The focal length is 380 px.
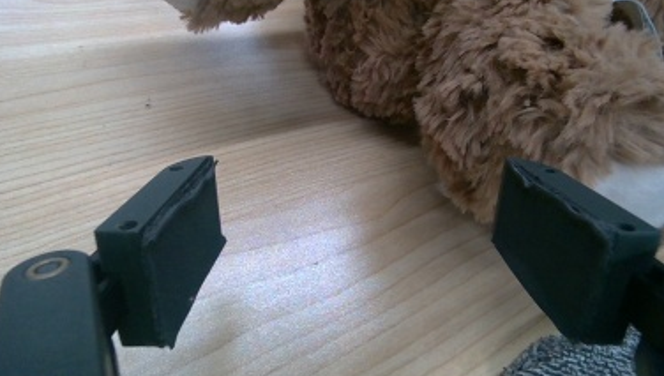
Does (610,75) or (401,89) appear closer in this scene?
(610,75)

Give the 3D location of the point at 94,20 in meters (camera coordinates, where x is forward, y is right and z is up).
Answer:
(0.197, -0.123, 0.087)

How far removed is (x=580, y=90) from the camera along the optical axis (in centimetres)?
11.4

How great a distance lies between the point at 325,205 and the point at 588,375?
113mm

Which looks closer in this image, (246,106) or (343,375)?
(343,375)

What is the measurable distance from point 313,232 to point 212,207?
6.2 cm

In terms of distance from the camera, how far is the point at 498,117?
0.127 meters

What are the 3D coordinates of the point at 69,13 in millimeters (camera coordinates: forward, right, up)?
(196, -135, 90)

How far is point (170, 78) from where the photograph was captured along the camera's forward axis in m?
0.185

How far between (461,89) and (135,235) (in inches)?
4.45

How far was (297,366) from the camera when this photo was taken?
130 mm

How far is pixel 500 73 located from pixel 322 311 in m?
0.103

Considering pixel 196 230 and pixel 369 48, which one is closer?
pixel 196 230

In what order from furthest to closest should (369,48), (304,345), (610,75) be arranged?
(369,48) → (304,345) → (610,75)

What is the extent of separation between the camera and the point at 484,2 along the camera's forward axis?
133 mm

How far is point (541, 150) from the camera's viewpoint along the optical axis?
0.403 feet

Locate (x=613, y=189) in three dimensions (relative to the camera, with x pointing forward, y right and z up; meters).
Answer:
(0.118, 0.088, -0.001)

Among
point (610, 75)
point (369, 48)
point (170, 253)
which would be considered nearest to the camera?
point (170, 253)

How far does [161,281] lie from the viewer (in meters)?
0.073

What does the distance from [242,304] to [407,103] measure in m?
0.112

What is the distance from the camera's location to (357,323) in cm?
14.0

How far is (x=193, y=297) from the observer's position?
8.9 centimetres

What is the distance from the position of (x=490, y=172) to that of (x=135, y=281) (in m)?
0.116
